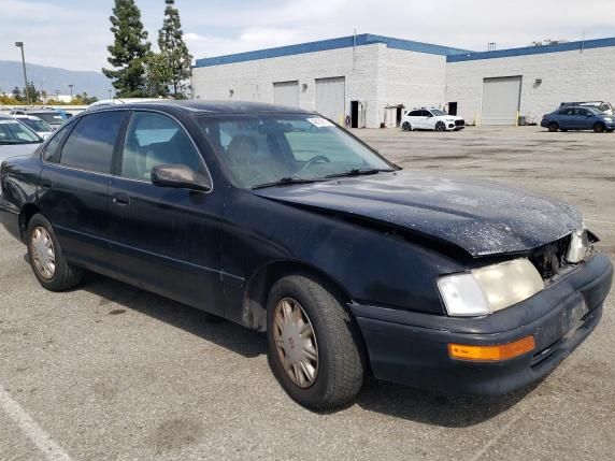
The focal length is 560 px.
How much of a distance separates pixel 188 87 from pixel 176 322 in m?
68.3

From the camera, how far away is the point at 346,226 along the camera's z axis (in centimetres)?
274

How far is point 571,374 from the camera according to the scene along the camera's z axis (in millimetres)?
3270

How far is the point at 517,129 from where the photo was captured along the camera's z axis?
38.4m

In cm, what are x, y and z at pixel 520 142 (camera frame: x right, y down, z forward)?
(938, -387, 2502)

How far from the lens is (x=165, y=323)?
163 inches

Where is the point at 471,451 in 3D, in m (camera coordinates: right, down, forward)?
(0.75, 1.01, 2.57)

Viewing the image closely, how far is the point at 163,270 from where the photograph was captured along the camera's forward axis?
3652 millimetres

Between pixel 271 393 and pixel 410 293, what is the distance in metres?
1.11

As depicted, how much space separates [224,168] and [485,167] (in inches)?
501

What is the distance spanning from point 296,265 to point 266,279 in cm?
28

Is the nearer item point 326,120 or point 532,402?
point 532,402

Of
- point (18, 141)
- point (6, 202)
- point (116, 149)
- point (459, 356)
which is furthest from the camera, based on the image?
point (18, 141)

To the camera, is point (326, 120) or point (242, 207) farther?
point (326, 120)

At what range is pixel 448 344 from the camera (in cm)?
239

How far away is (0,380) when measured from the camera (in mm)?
3309

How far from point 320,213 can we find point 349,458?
1.17 m

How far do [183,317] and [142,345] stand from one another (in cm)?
52

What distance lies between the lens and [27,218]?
5.11 m

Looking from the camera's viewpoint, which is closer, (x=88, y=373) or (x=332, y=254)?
(x=332, y=254)

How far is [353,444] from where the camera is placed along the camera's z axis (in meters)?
2.63

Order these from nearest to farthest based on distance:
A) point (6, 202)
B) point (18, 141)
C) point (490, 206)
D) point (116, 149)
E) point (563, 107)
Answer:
1. point (490, 206)
2. point (116, 149)
3. point (6, 202)
4. point (18, 141)
5. point (563, 107)

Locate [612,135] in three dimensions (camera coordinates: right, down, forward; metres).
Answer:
(15.13, -4.69, 28.30)
